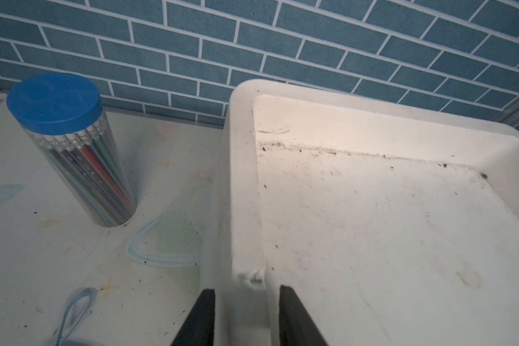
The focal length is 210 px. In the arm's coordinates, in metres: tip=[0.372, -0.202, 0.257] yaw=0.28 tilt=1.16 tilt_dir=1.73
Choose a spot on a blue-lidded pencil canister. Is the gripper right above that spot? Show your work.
Blue-lidded pencil canister: at (54, 104)
Spot straight below the gripper: (246, 290)
Offset right in the picture ~ -0.162 m
Offset up in the picture ~ 0.142 m
Picture right, in the arm's axes = (cos(yaw), sin(yaw)) = (cos(0.28), sin(0.28)) = (0.961, 0.276)
Picture up, in the arm's axes = (-sin(yaw), cos(yaw)) = (-0.276, 0.961)
Move = offset right * picture right + offset up * picture up = -0.162 * (0.961, 0.276) + 0.142 * (-0.276, 0.961) = (-0.195, 0.092) m
Target = tip + move = (0.372, -0.202) + (-0.195, 0.092) = (0.177, -0.110) m
Length of the move = sqrt((-0.195)**2 + 0.092**2) = 0.216 m
Lined up (within 0.02 m)? 0.216 >= 0.02, so no
